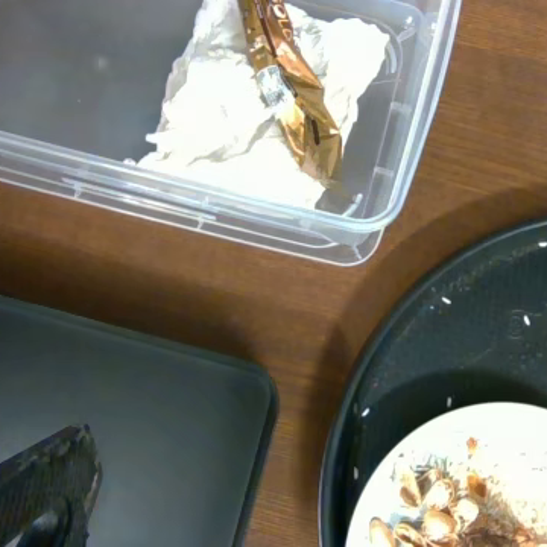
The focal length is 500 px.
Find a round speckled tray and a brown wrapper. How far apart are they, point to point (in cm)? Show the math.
Round speckled tray: pixel (535, 324), depth ≈ 31.8 cm
Brown wrapper: pixel (289, 84), depth ≈ 29.7 cm
Gap in the image plane ≈ 21.5 cm
Depth gap = 31.8 − 29.7 = 2.1 cm
Straight-line distance = √(gap in the image plane² + depth gap²) = √(21.5² + 2.1²) = 21.6 cm
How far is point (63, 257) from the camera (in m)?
0.322
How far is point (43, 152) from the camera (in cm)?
25.4
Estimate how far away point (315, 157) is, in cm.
29.5
